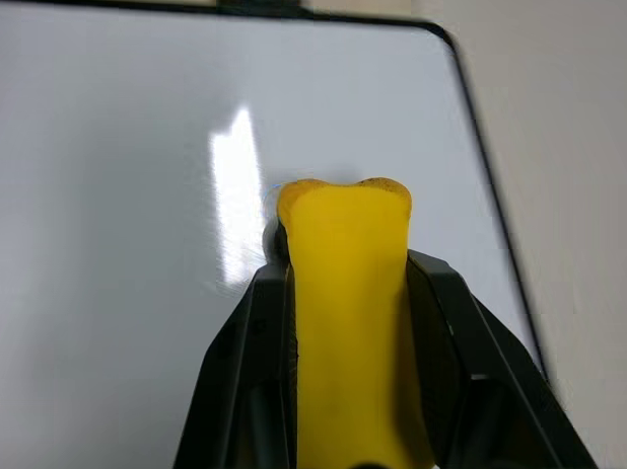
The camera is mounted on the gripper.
nearer to lens (the spot at pixel column 350, row 208 / the spot at pixel column 287, row 102) = the spot at pixel column 350, row 208
the spot at pixel column 332, row 191 camera distance = 9.6 centimetres
spatial distance the spot at pixel column 276, row 228 to the spot at pixel column 287, row 102 = 4.3 centimetres
measured depth of the spot at pixel column 240, row 64 = 12.8 centimetres
the spot at pixel column 284, row 239 camera distance = 10.2 centimetres
